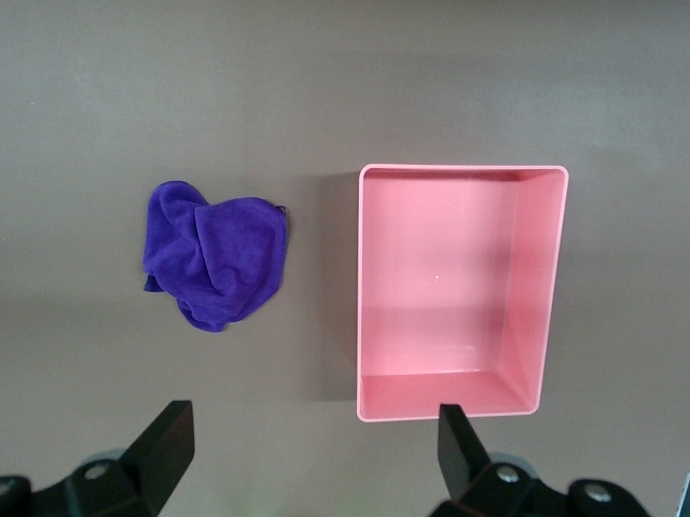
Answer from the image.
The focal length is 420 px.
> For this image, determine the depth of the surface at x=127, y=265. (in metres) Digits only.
0.561
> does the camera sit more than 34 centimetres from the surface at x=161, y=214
yes
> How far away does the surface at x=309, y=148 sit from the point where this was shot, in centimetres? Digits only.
54.2
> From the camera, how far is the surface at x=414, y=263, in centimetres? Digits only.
58.7
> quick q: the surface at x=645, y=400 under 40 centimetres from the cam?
no
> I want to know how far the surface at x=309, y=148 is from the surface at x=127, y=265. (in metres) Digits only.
0.293
